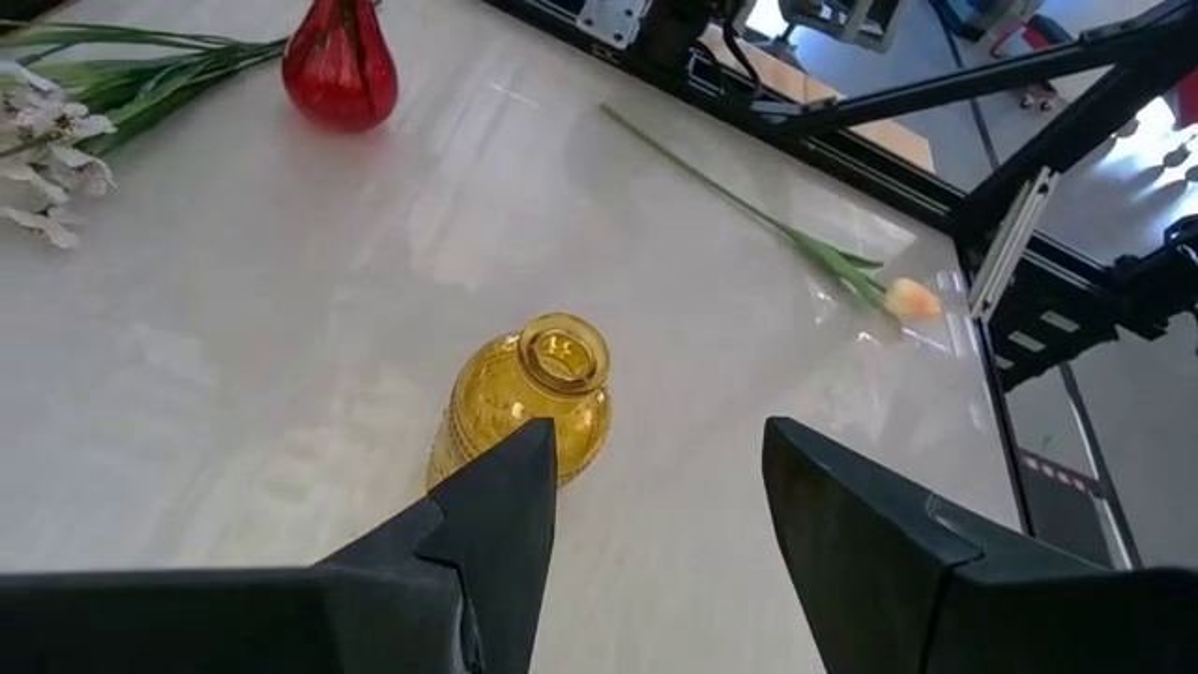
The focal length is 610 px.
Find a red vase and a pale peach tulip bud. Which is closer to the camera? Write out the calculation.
Red vase: pixel (339, 66), depth ~ 36.7 cm
Pale peach tulip bud: pixel (912, 302), depth ~ 51.3 cm
Comparison: 36.7 < 51.3
Answer: red vase
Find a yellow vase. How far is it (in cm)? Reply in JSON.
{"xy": [534, 375], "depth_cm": 21.5}
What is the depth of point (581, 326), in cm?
22.6
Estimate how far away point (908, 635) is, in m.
0.064
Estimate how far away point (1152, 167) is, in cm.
364.4
